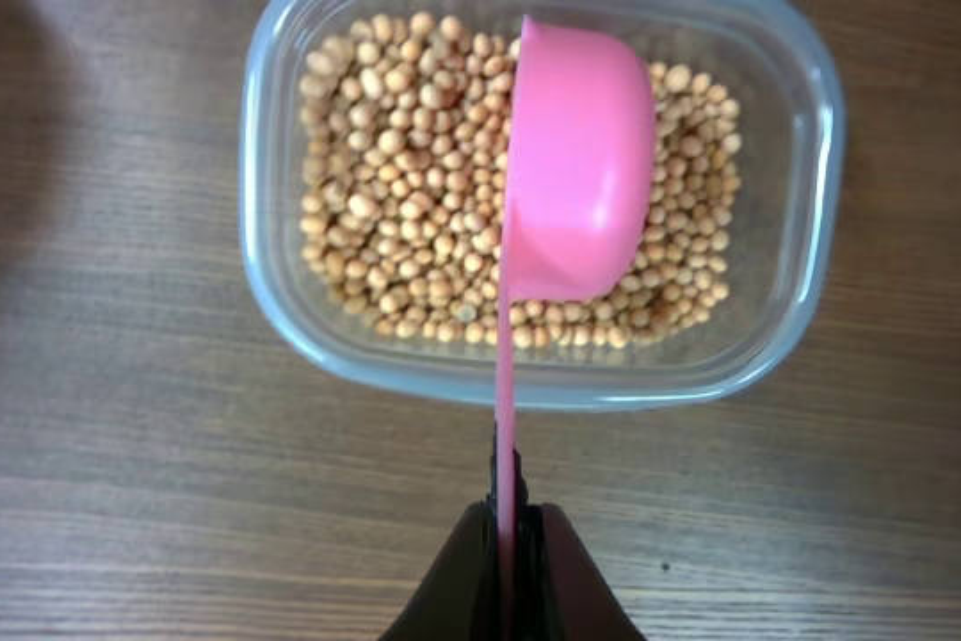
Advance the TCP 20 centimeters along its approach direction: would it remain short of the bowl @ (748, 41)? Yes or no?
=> no
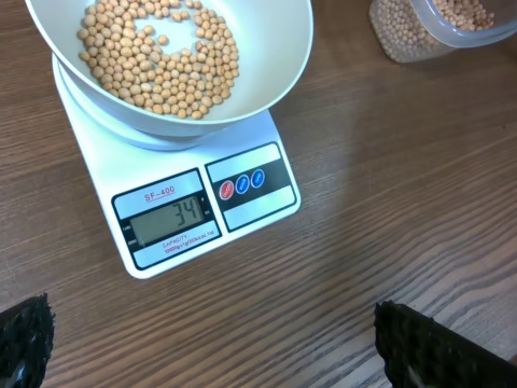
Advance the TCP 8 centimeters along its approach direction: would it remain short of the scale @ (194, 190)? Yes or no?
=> yes
